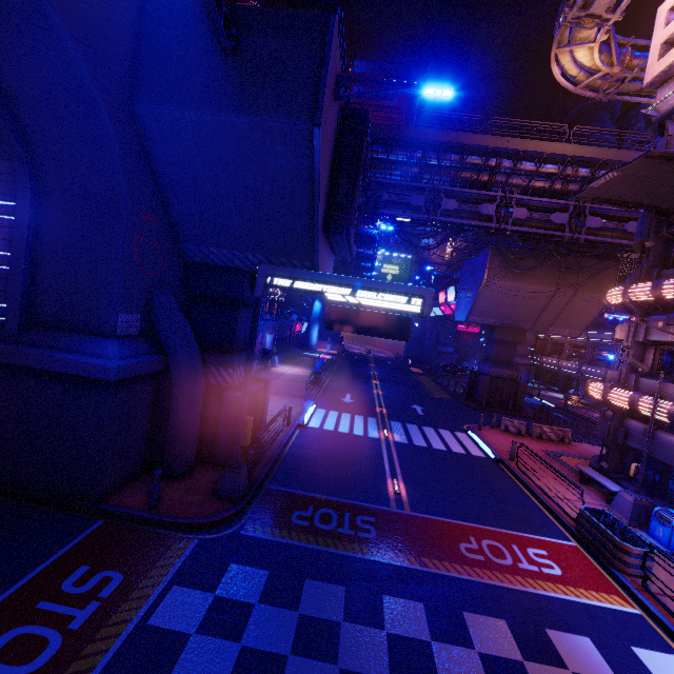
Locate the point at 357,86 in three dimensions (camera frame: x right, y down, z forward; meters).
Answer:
(4.11, -50.10, 67.50)

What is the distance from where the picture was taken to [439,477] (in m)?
14.6

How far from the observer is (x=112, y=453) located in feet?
31.1

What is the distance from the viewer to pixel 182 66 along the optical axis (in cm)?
862

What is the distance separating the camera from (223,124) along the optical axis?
8758mm

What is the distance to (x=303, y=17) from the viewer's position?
8336mm

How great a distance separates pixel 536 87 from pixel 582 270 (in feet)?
229

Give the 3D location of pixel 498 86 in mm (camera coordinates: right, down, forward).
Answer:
(33998, -52603, 70875)

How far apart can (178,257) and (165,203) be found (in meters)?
1.90

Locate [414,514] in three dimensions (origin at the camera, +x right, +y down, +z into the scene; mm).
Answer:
(2618, 6002, 11398)

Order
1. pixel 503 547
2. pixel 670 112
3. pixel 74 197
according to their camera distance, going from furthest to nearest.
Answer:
1. pixel 670 112
2. pixel 503 547
3. pixel 74 197

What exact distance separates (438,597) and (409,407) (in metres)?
19.1

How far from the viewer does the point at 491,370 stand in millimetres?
31094

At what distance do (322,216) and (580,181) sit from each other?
22078 millimetres

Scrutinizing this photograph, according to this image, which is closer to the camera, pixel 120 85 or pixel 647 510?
pixel 120 85

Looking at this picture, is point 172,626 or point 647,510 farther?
point 647,510

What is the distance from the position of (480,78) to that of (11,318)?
91.0 meters

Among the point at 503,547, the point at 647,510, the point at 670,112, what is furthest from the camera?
the point at 670,112

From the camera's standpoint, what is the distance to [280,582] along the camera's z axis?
772 centimetres

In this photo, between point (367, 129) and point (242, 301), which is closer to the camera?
point (367, 129)

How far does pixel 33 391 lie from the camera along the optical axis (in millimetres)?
9227

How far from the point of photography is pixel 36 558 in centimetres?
738

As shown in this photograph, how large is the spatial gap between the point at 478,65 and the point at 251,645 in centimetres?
9555
